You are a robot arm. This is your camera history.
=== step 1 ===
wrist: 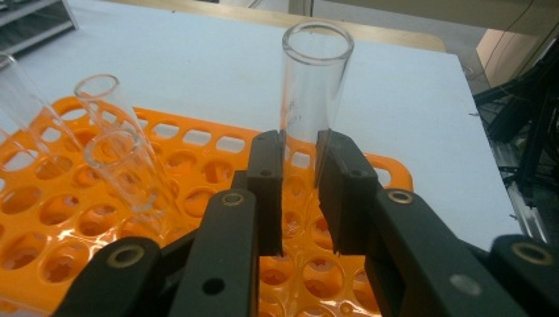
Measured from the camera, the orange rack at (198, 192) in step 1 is 0.155 m away.
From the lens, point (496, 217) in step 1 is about 0.208 m away.
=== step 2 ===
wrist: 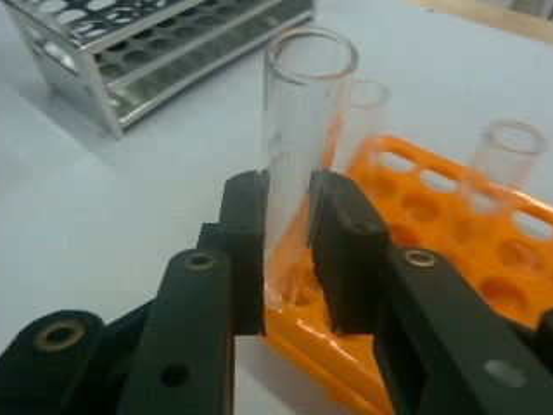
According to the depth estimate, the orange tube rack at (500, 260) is 0.162 m from the camera.
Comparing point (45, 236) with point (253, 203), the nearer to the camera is point (253, 203).
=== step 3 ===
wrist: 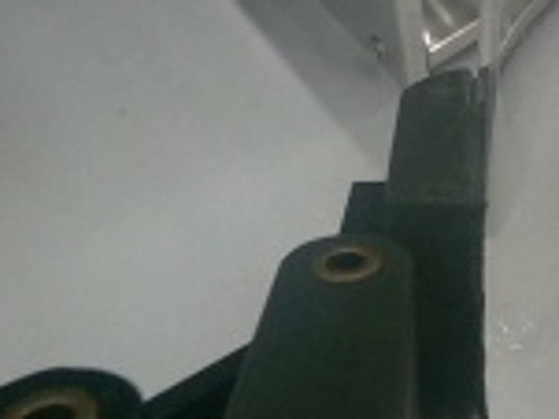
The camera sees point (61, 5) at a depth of 0.256 m.
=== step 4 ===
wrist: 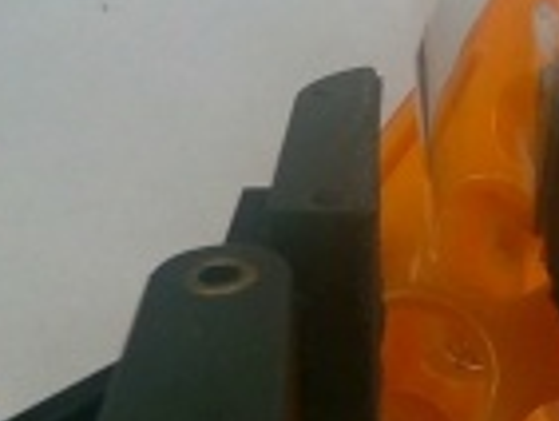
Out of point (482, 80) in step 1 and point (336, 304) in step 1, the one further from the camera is point (482, 80) in step 1.
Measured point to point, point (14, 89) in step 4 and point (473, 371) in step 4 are 0.133 m apart.
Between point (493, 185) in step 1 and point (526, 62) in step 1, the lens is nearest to point (493, 185) in step 1.
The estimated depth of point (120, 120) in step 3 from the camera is 0.229 m.
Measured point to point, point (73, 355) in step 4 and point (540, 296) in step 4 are 0.092 m apart.
